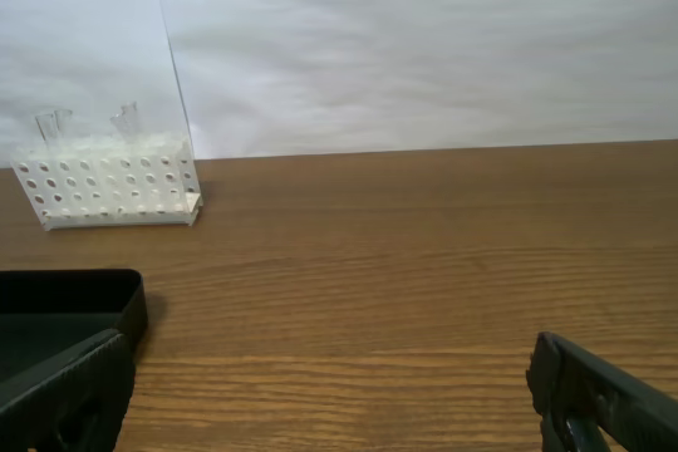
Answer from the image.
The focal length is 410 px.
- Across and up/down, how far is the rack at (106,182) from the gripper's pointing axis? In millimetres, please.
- left 251 millimeters and down 93 millimeters
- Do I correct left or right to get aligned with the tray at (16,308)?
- left
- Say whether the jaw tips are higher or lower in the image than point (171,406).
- higher
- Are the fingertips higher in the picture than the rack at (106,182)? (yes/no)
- no
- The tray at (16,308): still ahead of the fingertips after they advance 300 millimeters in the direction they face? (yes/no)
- no
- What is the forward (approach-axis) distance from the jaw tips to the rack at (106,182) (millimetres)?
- around 341 millimeters
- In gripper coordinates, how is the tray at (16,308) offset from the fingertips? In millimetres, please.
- left 279 millimeters, down 157 millimeters and forward 205 millimeters
